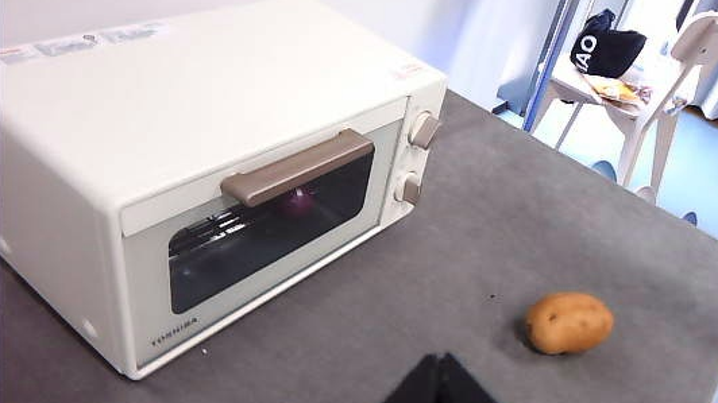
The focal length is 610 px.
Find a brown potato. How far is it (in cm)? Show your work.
Position in the image: (568, 321)
Opposite edges: (525, 326), (613, 319)
Span in pixels = sqrt((613 - 525)^2 + (326 - 319)^2) = 88 px
Real span ≈ 9.0 cm
Depth = focal length * real span / span in pixels = 610 * 9.0 / 88 = 62.4 cm
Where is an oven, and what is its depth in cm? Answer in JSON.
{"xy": [199, 90], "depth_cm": 48.3}
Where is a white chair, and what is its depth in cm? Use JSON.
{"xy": [659, 76], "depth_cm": 191.7}
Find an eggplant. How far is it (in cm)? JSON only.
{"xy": [294, 202], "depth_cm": 53.1}
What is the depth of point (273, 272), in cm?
56.2
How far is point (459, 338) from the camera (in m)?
0.629
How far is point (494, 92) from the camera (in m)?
1.770
